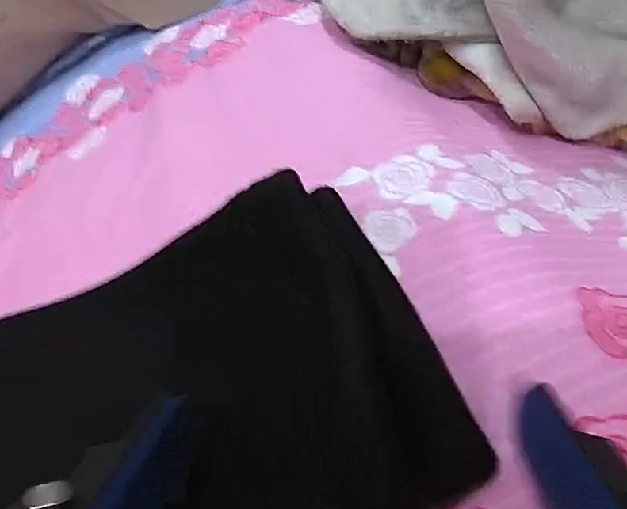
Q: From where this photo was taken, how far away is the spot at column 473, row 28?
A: Its depth is about 21.5 centimetres.
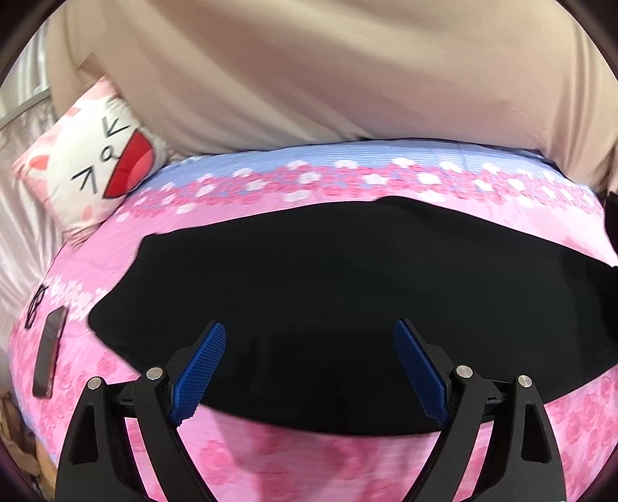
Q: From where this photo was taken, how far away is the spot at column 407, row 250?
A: Its depth is about 22.7 centimetres.
